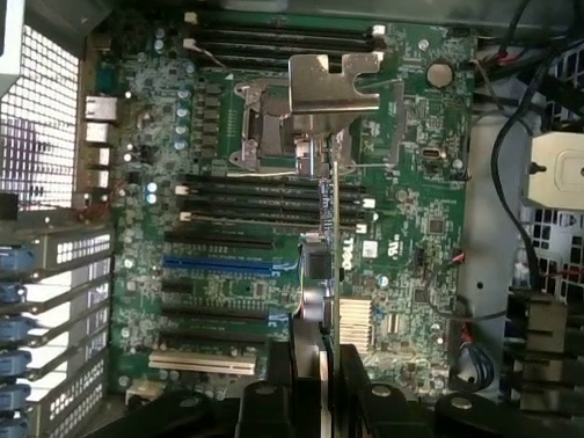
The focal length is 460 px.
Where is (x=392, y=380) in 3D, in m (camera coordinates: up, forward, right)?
(-0.133, 0.377, 0.082)

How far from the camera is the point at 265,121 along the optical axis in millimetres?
367

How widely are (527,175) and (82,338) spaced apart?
32.7 cm

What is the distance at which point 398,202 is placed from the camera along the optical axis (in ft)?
1.22

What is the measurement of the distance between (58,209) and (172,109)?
11.8 cm

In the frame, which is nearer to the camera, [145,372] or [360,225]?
[360,225]

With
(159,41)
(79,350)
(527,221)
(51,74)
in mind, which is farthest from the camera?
(527,221)

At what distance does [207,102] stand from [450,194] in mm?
209

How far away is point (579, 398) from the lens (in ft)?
1.00

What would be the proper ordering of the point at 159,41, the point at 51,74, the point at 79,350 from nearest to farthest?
the point at 51,74
the point at 79,350
the point at 159,41

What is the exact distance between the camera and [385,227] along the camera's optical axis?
373 millimetres

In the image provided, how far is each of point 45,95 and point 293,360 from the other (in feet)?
0.83

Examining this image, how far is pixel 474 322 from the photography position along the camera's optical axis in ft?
1.26

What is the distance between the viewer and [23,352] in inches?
10.23

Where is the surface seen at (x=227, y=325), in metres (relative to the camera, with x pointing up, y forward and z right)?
(-0.088, 0.377, -0.053)

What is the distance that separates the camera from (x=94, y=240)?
33.1 cm

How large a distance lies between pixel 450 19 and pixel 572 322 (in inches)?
9.44

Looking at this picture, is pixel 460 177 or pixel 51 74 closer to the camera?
pixel 51 74

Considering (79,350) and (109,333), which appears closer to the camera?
(79,350)

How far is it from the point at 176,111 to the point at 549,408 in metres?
0.34

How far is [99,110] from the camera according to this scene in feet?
1.11

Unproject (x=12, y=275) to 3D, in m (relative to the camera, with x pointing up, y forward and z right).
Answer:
(-0.032, 0.257, -0.162)

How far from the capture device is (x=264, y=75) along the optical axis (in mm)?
368
